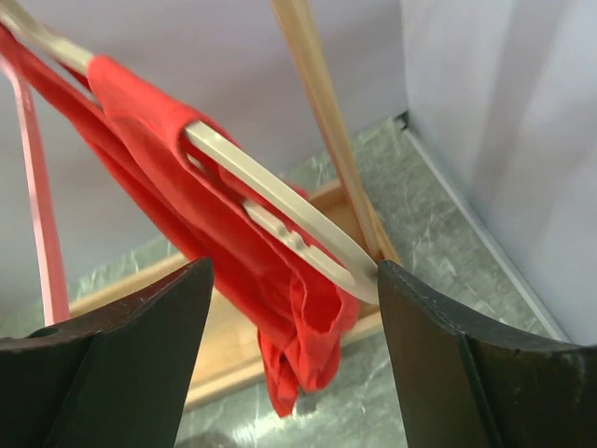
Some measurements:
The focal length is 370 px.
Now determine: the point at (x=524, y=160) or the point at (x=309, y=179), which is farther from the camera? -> point at (x=309, y=179)
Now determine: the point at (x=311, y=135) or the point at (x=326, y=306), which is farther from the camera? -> point at (x=311, y=135)
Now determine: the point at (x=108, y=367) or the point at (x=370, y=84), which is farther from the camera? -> point at (x=370, y=84)
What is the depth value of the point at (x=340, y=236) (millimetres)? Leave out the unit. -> 142
